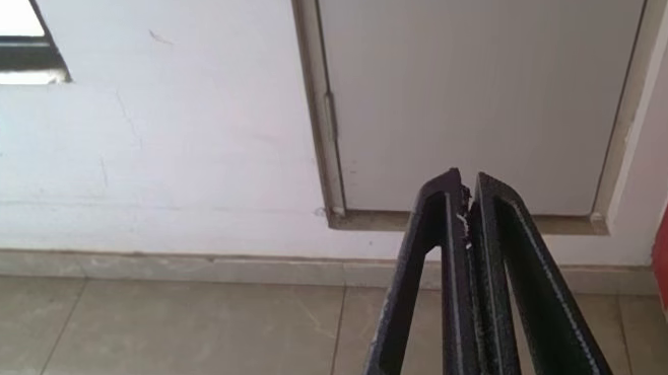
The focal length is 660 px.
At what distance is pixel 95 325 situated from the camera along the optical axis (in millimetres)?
1470

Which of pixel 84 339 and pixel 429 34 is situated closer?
pixel 429 34

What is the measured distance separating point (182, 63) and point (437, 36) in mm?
422

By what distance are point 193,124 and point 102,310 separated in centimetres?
53.9

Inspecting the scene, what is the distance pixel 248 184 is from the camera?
51.52 inches

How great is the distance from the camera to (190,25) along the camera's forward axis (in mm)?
1084

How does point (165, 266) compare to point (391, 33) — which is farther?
point (165, 266)

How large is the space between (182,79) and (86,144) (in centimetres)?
26.9

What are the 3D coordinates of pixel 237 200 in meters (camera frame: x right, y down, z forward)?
(-0.188, 0.025, 1.345)

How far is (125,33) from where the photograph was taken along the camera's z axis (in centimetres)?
111.6

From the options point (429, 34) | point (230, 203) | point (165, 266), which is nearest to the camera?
point (429, 34)

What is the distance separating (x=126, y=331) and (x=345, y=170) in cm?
59.9

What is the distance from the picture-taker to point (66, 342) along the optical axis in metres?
1.450

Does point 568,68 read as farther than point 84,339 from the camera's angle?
No

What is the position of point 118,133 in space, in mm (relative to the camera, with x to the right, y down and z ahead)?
(-389, -98, 1266)

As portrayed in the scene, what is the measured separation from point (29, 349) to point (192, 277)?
1.175 feet

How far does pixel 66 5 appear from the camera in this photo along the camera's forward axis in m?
1.095

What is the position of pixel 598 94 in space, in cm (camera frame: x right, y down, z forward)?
(45.1, -16.0, 109.0)

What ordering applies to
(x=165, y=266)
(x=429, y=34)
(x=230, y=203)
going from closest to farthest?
(x=429, y=34) < (x=230, y=203) < (x=165, y=266)

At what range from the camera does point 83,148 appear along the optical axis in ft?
4.292

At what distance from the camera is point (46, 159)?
1341mm

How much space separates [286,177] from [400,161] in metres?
0.219

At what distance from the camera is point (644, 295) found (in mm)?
1348
